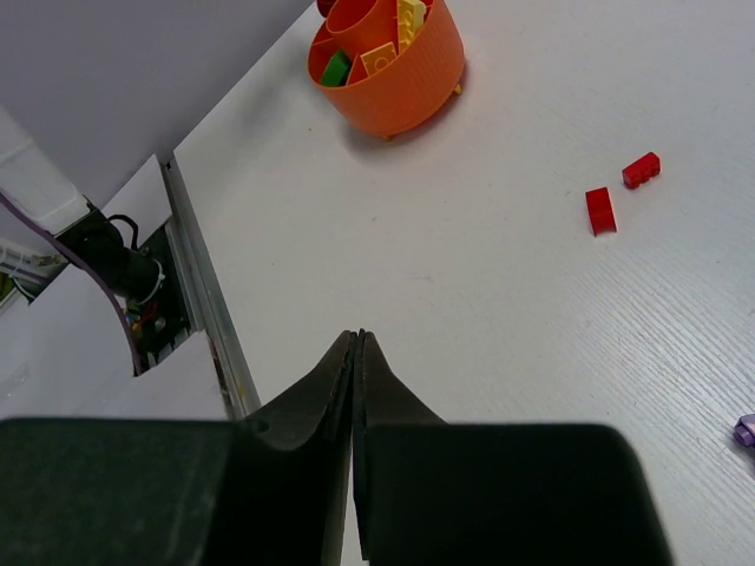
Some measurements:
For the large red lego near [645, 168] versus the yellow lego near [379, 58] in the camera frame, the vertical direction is down.
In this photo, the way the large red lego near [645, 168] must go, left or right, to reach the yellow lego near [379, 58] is left.
